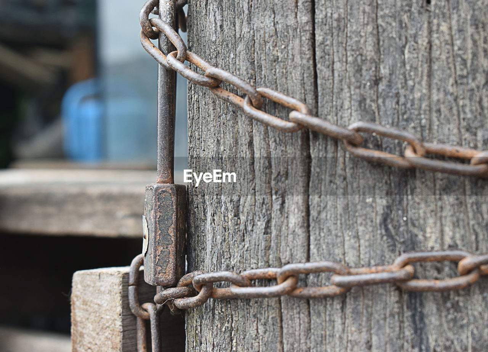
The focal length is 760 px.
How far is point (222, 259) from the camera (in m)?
0.390
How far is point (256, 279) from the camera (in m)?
0.372
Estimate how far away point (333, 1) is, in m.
0.363
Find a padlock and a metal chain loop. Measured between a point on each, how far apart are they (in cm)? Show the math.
Padlock: at (164, 191), depth: about 39.7 cm
Metal chain loop: at (436, 282), depth: about 34.1 cm
Gap across the image: about 13.5 cm
Depth gap = 39.7 - 34.1 = 5.6 cm
Distance = sqrt(gap across the image^2 + depth gap^2) = sqrt(13.5^2 + 5.6^2) = 14.6 cm
